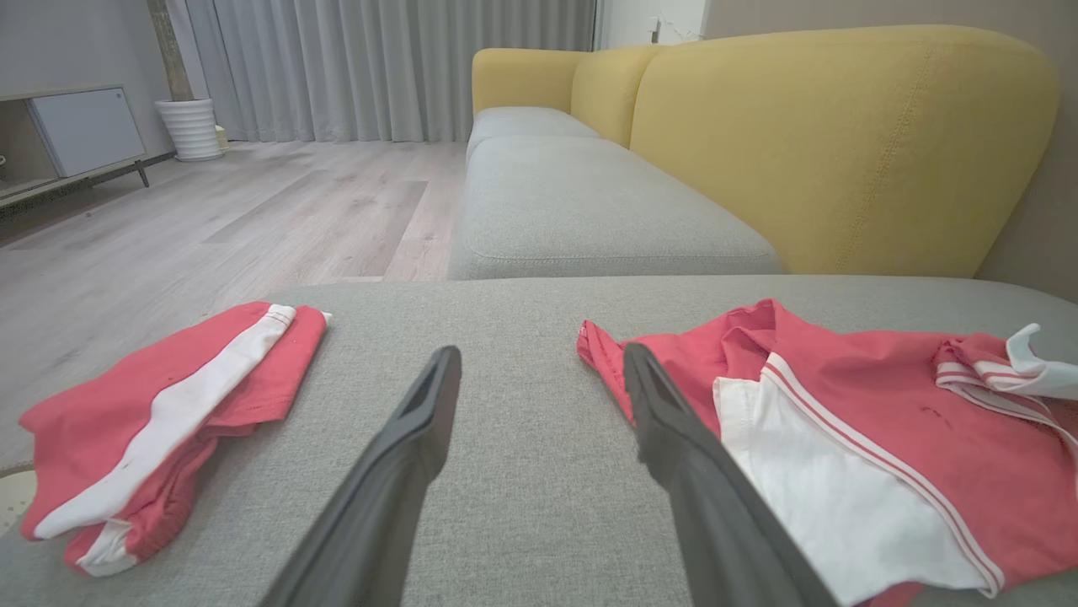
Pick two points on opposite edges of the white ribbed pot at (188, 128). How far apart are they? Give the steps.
True span ≈ 29.0 cm
Opposite edges: (169, 133), (215, 123)
Span in pixels = √((215 − 169)² + (133 − 123)²) = 47 px
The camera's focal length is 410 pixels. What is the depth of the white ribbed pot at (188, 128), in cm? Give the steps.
Depth = focal length × true span ÷ span in pixels = 410 × 29.0 ÷ 47 = 253.0 cm
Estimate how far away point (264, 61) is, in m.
3.108
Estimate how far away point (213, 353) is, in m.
0.286
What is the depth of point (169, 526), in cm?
20.2
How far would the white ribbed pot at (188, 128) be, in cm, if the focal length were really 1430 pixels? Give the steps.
Depth = focal length × true span ÷ span in pixels = 1430 × 29.0 ÷ 47 = 882.3 cm
